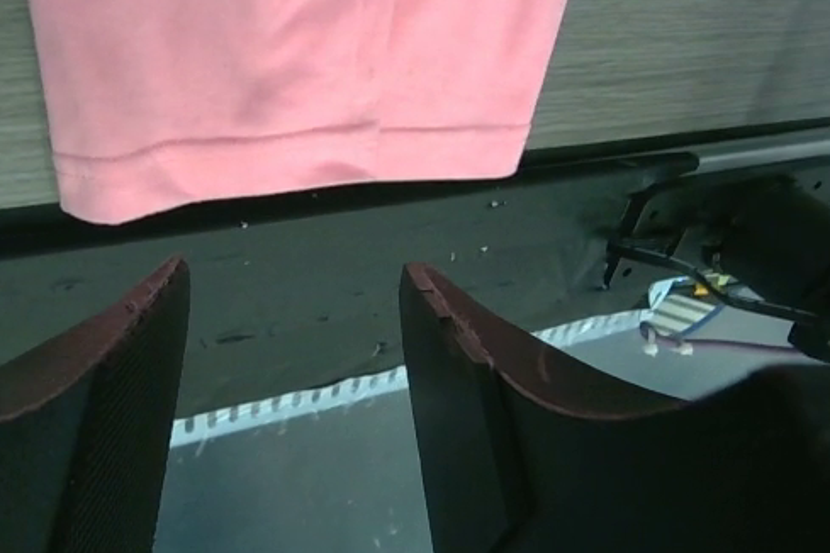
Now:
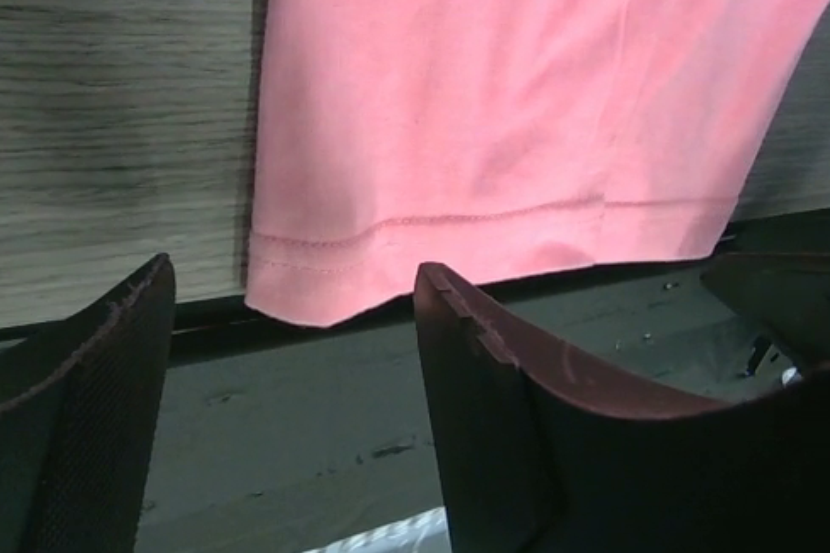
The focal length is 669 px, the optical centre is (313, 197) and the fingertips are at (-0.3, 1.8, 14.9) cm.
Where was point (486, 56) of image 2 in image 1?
[232, 7]
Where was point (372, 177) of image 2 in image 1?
[144, 105]
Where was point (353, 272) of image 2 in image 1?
[134, 182]
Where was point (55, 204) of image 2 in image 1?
out of view
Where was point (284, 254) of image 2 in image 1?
[75, 167]
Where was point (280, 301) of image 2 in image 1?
[80, 204]
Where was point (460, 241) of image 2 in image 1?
[236, 158]
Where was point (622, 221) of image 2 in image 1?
[402, 143]
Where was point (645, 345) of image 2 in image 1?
[483, 257]
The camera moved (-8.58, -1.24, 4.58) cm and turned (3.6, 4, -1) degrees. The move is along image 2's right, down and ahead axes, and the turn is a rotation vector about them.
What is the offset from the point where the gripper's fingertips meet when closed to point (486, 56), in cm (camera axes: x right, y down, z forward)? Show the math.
Same point in image 1: (232, 7)
Lens distortion: small
With the camera's turn undone = (232, 7) rotated by (-3.6, -4, 1) degrees = (189, 48)
Shift in x = 189 - 486 = -297 px
Pixels from centre = 189 - 313 = -124 px
Depth = (focal length * move right - pixels from centre * move ahead) / shift = (669 * (-8.58) - (-124) * 4.58) / (-297) = (-5740.02 - (-567.92)) / (-297) = -5172.1 / (-297) = 17.4 cm
Right of the camera = (x - centre x) * depth / focal length = (486 - 313) * 17.4 / 669 = 4.5 cm
Down from the camera = (y - centre y) * depth / focal length = (56 - 197) * 17.4 / 669 = -3.7 cm
Offset = (right, down, depth) - fingertips = (4.5, -3.7, 17.4) - (-0.3, 1.8, 14.9) = (4.8, -5.5, 2.5) cm
Between the fingers? no
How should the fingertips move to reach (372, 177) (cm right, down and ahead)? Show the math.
Same point in image 1: (144, 105)
Lens distortion: small
With the camera's turn undone = (144, 105) rotated by (-3.6, -4, 1) degrees = (96, 143)
Shift in x = 96 - 372 = -276 px
Pixels from centre = 96 - 313 = -217 px
Depth = (focal length * move right - pixels from centre * move ahead) / shift = (669 * (-8.58) - (-217) * 4.58) / (-276) = (-5740.02 - (-993.86)) / (-276) = -4746.16 / (-276) = 17.2 cm
Right of the camera = (x - centre x) * depth / focal length = (372 - 313) * 17.2 / 669 = 1.5 cm
Down from the camera = (y - centre y) * depth / focal length = (177 - 197) * 17.2 / 669 = -0.5 cm
Offset = (right, down, depth) - fingertips = (1.5, -0.5, 17.2) - (-0.3, 1.8, 14.9) = (1.8, -2.3, 2.3) cm
Between the fingers? no
